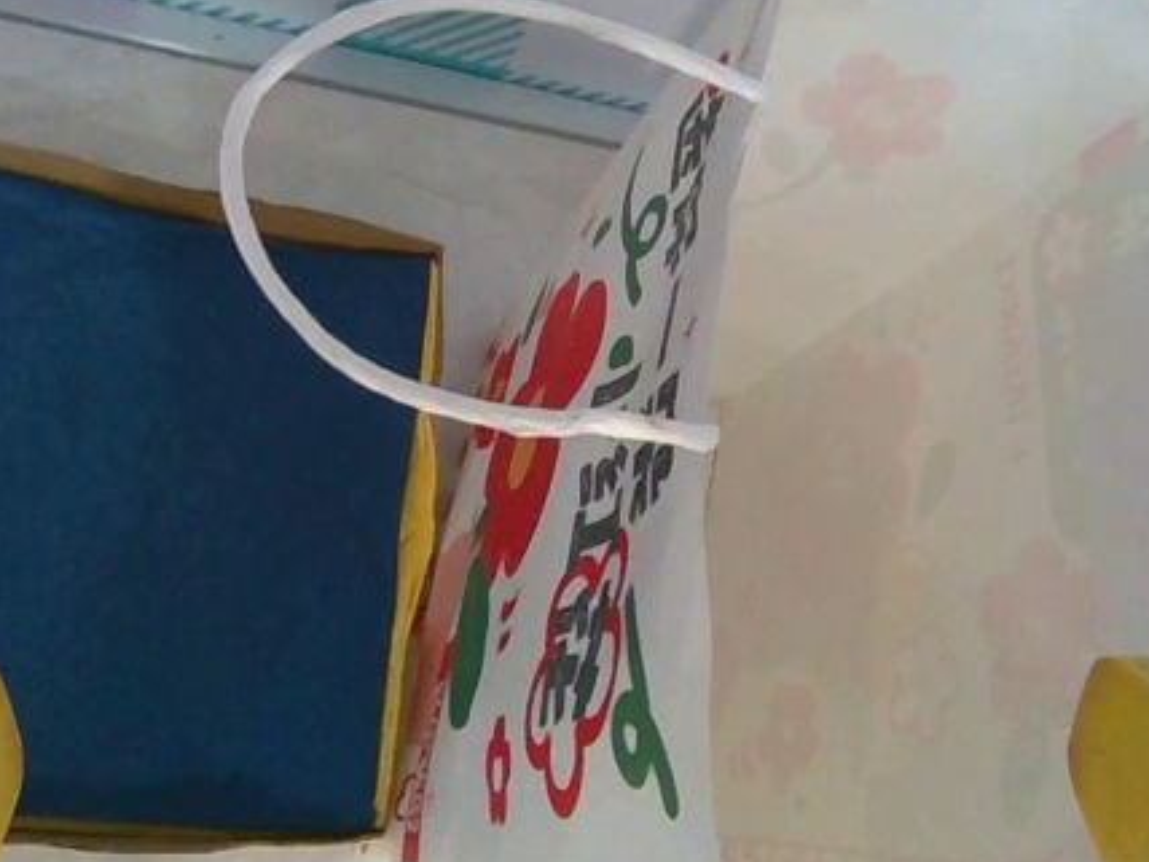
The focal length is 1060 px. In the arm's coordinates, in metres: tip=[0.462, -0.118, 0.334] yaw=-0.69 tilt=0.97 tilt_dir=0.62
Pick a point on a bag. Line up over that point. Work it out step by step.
Bag: at (962, 417)
Spot straight below the gripper: (224, 810)
Offset right in the image ≈ 0.183 m
Offset up in the image ≈ 0.102 m
Image right, in the arm's axes = (cos(yaw), sin(yaw)) = (cos(-0.69), sin(-0.69)) = (0.771, -0.637)
Image up, in the arm's axes = (-sin(yaw), cos(yaw)) = (0.637, 0.771)
Move = offset right * image right + offset up * image up = 0.183 * (0.771, -0.637) + 0.102 * (0.637, 0.771) = (0.206, -0.038) m
Goal = tip + move = (0.462, -0.118) + (0.206, -0.038) = (0.668, -0.156) m
Length of the move = sqrt(0.206^2 + (-0.038)^2) = 0.209 m
Lined up before the move (within 0.02 m)? 0.209 >= 0.02, so no
